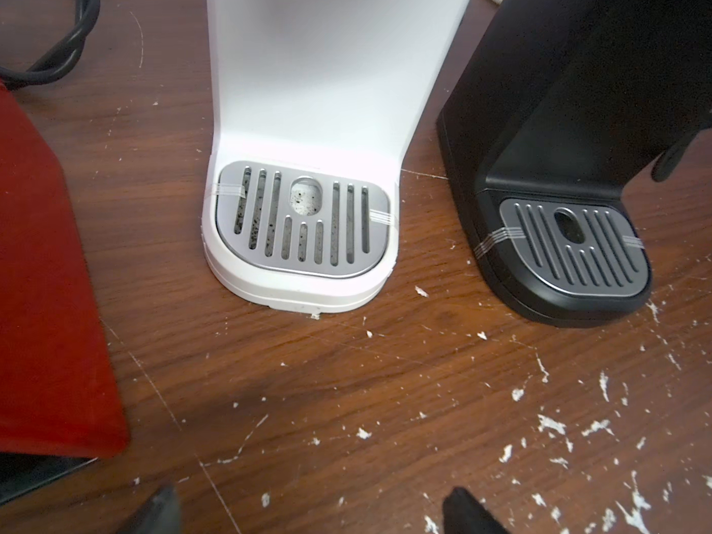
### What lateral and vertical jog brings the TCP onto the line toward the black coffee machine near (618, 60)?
157 millimeters right; 106 millimeters up

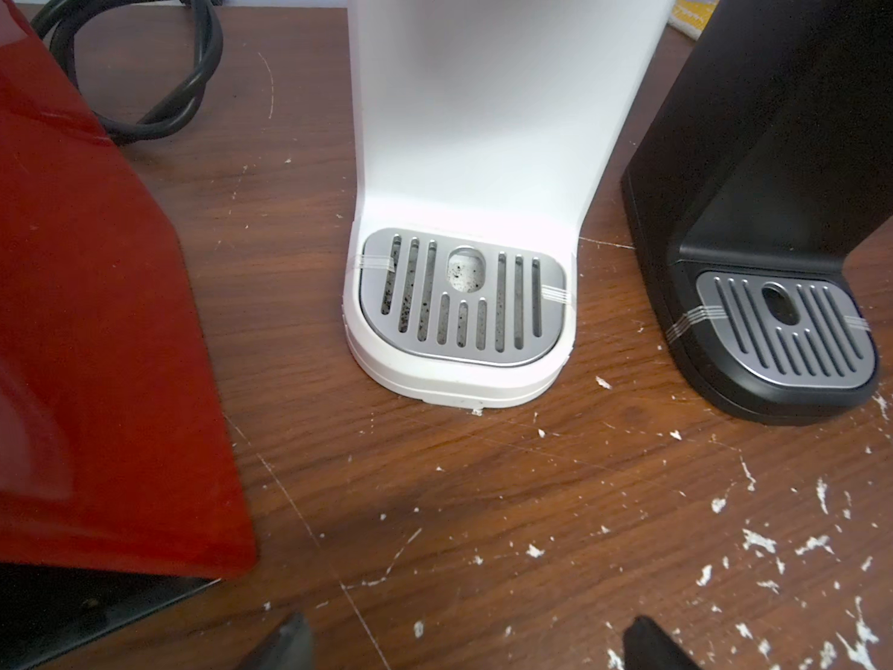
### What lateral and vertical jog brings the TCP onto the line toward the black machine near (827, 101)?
153 millimeters right; 109 millimeters up

